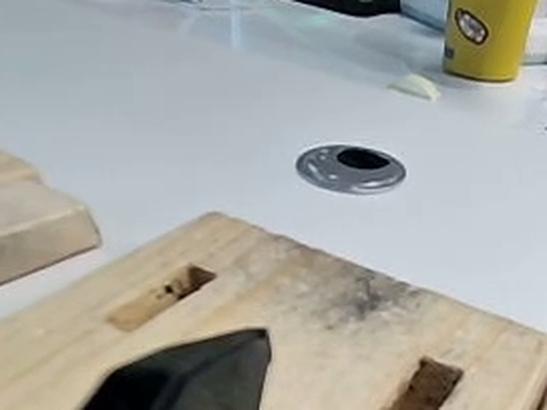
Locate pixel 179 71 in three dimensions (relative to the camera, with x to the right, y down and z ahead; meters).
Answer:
(-0.061, -0.089, 0.471)

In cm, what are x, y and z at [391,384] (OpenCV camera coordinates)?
(3.0, 4.6, 15.3)

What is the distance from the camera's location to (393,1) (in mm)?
764

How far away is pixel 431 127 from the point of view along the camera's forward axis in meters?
0.402

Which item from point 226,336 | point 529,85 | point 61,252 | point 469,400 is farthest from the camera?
point 529,85

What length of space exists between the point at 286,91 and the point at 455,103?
0.123 meters

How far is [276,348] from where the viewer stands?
16.6 cm

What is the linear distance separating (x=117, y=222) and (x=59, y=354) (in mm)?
116

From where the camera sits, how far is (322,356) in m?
0.163

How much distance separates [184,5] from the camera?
66.9 centimetres

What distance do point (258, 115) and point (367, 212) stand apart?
0.133 meters

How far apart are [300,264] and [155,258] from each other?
4.6cm

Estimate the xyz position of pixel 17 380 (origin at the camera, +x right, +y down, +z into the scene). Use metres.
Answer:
(-0.061, 0.043, 0.157)

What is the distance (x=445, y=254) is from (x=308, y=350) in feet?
0.382

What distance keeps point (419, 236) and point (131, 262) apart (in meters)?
0.129

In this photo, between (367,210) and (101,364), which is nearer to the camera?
(101,364)

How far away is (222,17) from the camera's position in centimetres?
63.8

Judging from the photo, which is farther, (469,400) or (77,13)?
(77,13)

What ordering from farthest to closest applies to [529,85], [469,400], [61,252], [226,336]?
1. [529,85]
2. [61,252]
3. [469,400]
4. [226,336]

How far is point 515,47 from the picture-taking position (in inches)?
20.11

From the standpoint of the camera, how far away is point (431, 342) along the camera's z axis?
0.549ft

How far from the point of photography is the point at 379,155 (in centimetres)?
34.8
